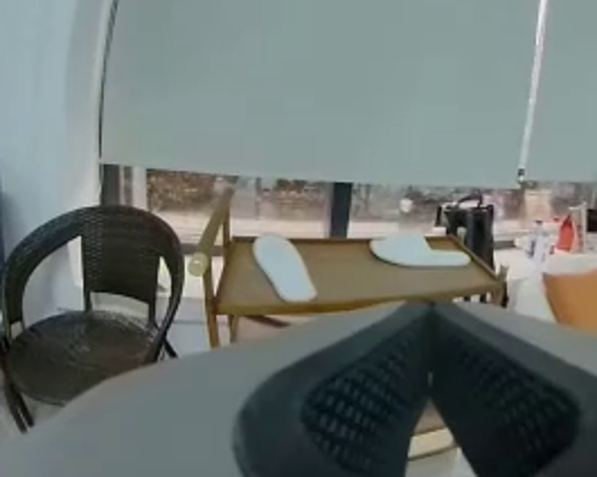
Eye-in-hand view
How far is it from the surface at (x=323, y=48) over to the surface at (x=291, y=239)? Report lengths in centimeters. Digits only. 68.7
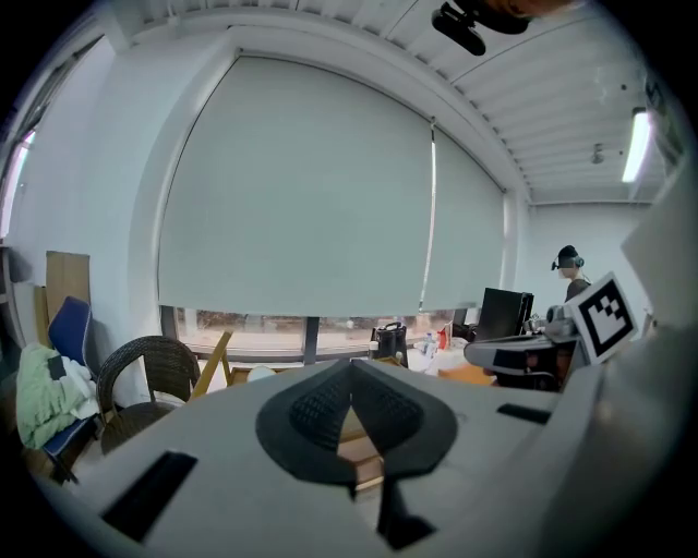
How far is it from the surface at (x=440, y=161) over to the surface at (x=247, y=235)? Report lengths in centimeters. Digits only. 167.5
